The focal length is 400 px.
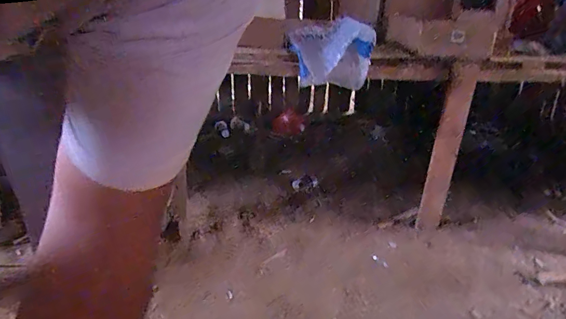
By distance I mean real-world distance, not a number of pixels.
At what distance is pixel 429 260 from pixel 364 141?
48.9cm

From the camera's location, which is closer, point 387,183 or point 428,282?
point 428,282

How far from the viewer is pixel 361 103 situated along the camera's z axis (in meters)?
1.524

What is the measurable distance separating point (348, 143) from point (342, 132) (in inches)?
1.97

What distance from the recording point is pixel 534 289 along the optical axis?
3.775 ft

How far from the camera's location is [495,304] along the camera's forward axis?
3.738 feet

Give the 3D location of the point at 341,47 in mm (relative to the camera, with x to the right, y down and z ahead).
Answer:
(164, -315, 1126)

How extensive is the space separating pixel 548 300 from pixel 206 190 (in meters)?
1.122

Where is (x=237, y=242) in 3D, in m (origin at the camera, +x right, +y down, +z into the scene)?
(-0.155, 0.285, 1.367)

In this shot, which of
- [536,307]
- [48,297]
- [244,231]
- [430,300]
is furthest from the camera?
[244,231]

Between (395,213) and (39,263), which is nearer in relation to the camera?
(39,263)

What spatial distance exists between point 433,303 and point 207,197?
83.3 centimetres

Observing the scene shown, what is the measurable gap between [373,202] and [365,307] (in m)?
0.422

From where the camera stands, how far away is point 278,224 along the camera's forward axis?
56.01 inches

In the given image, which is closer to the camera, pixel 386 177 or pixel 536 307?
pixel 536 307

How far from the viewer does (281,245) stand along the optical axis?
53.18 inches

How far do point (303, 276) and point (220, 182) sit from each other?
1.567 feet

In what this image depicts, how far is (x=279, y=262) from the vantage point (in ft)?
4.317

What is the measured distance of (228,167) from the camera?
1550 mm

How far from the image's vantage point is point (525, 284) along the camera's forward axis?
115.8cm

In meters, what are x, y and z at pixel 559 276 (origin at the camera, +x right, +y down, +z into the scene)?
(0.840, 0.354, 1.216)

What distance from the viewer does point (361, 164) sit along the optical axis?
149.9 centimetres

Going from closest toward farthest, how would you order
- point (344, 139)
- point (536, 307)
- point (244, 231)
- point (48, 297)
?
point (48, 297), point (536, 307), point (244, 231), point (344, 139)
